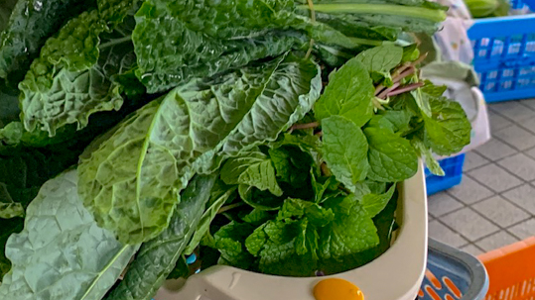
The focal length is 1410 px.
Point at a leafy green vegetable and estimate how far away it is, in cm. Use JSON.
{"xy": [185, 143], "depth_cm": 84.4}
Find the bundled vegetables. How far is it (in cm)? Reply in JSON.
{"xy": [150, 100], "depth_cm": 89.9}
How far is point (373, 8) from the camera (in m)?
0.983
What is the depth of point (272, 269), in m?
0.946
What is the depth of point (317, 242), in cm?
93.7
